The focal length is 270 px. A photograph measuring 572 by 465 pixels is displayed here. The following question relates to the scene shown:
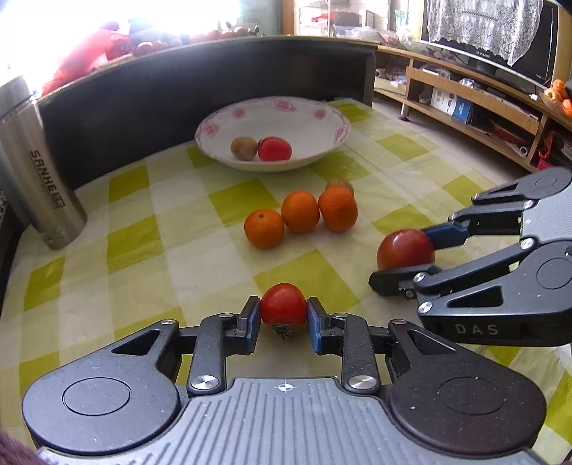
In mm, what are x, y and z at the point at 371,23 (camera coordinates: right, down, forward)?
(613, -1539, 1344)

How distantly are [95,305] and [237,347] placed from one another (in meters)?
0.148

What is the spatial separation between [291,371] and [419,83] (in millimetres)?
1472

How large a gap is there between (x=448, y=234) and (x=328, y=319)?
11.2cm

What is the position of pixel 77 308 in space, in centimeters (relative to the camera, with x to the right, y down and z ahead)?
(-17.2, 5.5, 16.6)

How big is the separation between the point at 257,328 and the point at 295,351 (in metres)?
0.042

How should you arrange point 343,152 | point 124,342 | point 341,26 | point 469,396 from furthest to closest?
point 341,26
point 343,152
point 124,342
point 469,396

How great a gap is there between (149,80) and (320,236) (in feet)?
0.906

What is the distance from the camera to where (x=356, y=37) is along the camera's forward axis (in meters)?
1.268

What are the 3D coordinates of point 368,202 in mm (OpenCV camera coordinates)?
(80, -38, 245)

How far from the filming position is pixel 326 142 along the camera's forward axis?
0.301 metres

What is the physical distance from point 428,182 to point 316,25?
2.211 metres

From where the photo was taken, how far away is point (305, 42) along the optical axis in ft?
1.024

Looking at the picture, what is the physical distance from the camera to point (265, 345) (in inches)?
6.15

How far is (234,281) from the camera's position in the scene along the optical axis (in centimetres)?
19.0

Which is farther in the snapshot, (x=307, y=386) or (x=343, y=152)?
(x=343, y=152)

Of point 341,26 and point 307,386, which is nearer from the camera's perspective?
point 307,386

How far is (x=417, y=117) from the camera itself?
4.092ft

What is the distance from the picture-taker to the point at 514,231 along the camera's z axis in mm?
119

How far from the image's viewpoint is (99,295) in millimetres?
177

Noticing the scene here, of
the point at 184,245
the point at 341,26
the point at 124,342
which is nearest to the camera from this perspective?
the point at 124,342

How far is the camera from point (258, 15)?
80.30 inches

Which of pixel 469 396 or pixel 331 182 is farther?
pixel 331 182
